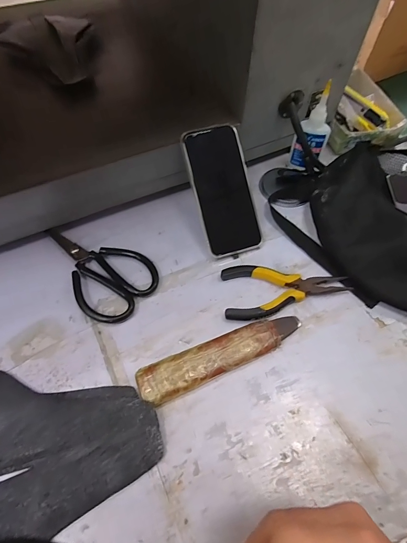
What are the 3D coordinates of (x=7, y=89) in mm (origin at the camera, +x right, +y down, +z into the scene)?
(-297, -274, 482)

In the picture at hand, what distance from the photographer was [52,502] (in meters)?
0.28

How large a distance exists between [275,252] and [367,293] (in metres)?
0.12

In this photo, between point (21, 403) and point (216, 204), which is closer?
point (21, 403)

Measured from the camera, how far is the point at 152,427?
31.2cm

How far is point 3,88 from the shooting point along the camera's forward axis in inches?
18.98

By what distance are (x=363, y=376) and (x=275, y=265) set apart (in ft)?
0.53

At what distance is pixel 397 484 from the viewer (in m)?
0.29

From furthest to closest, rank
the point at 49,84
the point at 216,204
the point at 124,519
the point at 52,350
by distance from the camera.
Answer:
the point at 49,84
the point at 216,204
the point at 52,350
the point at 124,519

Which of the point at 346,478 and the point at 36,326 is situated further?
the point at 36,326

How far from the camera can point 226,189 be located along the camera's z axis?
42.2cm

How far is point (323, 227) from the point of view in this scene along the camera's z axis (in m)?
0.42

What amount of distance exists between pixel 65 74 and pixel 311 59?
0.36m

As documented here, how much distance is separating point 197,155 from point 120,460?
1.155 ft

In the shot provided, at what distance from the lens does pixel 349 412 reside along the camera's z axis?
0.33m

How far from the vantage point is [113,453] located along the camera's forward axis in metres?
0.30

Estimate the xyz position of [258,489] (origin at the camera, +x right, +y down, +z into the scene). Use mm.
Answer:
(51, 202, 295)

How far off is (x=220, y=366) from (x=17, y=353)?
22.8 cm

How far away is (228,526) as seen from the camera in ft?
0.92

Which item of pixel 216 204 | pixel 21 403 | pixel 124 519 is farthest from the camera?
pixel 216 204

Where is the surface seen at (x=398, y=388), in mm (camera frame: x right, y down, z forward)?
(210, 126, 342)

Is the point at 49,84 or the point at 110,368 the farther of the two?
the point at 49,84

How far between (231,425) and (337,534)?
14.7cm
